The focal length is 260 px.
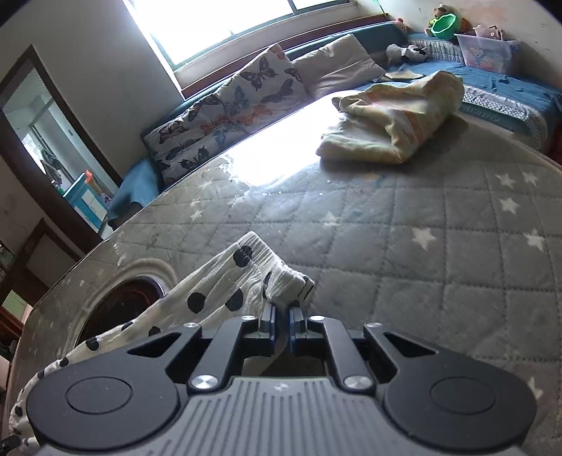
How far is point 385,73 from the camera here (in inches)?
54.10

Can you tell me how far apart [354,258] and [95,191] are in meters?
3.737

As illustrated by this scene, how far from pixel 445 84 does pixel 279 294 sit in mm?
359

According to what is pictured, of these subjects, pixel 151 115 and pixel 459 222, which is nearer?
pixel 459 222

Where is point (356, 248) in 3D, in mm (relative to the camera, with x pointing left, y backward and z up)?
(-65, -219, -3)

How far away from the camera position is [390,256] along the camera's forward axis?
0.199 metres

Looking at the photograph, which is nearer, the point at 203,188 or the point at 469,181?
the point at 469,181

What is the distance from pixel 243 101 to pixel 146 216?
1311 mm

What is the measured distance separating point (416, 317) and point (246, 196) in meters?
0.266

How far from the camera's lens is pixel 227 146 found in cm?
145.3

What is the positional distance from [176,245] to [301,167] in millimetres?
204

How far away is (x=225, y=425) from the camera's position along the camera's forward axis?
4.2 centimetres

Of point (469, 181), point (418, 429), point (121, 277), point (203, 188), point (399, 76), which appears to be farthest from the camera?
point (399, 76)

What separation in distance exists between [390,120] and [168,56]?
8.293ft

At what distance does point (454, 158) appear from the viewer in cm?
23.6

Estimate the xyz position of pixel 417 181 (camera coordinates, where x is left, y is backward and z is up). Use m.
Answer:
(-0.140, -0.238, 0.065)

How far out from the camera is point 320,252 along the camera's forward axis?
0.764 feet

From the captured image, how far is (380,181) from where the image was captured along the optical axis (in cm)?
26.1

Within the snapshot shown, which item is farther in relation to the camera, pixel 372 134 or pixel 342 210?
pixel 372 134

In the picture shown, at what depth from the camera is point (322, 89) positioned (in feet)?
4.683

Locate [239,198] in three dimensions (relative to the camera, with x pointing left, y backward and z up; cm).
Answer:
(5.7, -35.5, 6.5)

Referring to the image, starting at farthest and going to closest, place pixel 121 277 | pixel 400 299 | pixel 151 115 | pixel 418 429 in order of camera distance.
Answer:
pixel 151 115 → pixel 121 277 → pixel 400 299 → pixel 418 429

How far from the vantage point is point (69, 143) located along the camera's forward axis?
2.788 m
